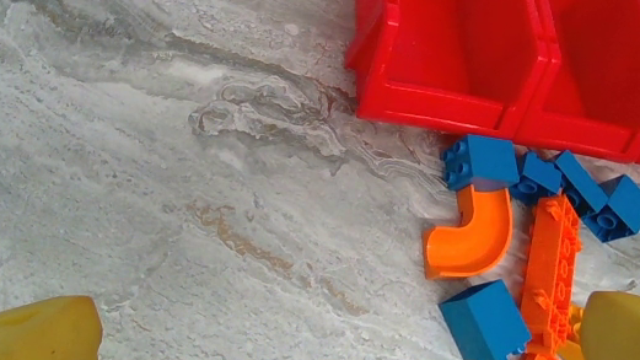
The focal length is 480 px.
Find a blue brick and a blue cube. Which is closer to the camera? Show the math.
Blue brick: pixel (488, 327), depth ≈ 28.2 cm
Blue cube: pixel (622, 219), depth ≈ 35.3 cm
Comparison: 28.2 < 35.3
Closer to the camera: blue brick
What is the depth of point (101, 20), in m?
0.311
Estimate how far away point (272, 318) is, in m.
0.273
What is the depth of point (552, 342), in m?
0.298
